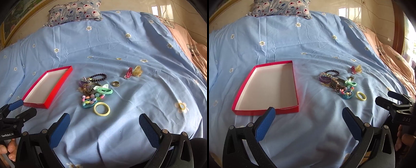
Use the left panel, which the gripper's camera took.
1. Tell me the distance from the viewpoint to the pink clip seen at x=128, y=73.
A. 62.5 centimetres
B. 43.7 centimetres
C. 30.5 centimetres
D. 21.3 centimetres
C
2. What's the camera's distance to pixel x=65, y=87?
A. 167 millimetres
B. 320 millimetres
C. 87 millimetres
B
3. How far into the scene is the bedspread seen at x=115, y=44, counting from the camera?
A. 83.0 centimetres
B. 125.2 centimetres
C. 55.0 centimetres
C
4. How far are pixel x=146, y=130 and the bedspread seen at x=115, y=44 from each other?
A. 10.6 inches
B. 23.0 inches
B
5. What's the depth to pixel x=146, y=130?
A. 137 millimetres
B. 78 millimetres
B
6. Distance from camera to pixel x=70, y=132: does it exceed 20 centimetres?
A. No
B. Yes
A
